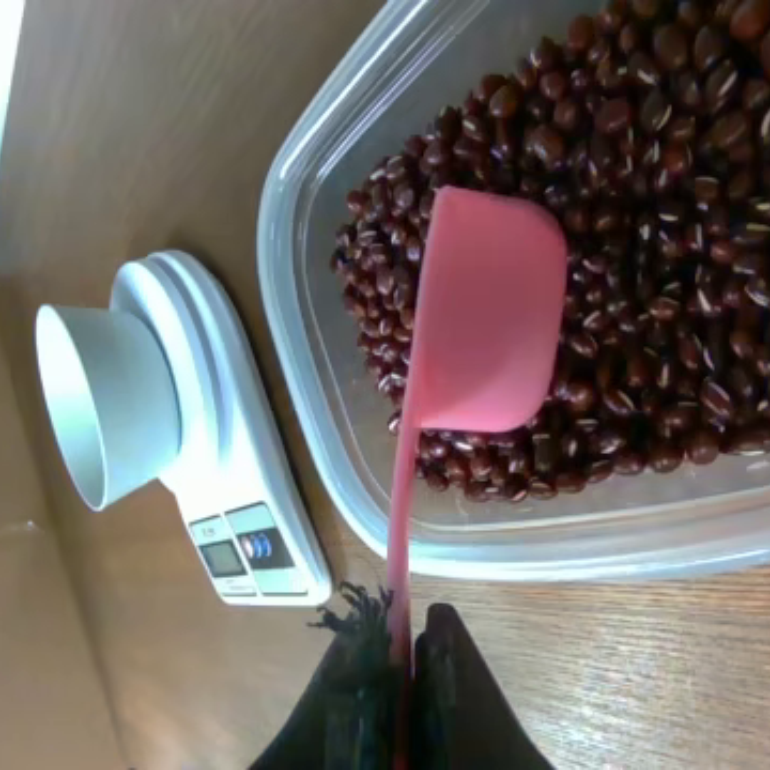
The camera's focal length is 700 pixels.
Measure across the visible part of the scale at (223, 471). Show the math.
Physical size: about 22.0 cm
Edge pixels: (114, 283), (227, 602)
Apparent size = sqrt((227 - 114)^2 + (602 - 283)^2) = 338 px
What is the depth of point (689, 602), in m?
0.201
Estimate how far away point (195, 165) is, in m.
0.394
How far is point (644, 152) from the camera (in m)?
0.138
